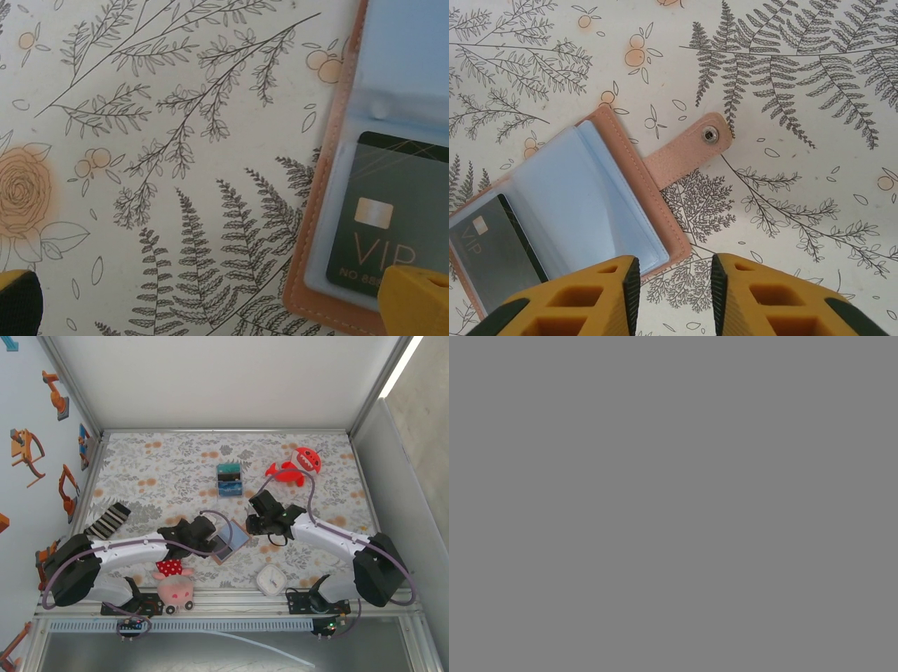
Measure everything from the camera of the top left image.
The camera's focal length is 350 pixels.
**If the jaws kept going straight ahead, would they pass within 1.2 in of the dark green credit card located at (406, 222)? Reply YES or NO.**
NO

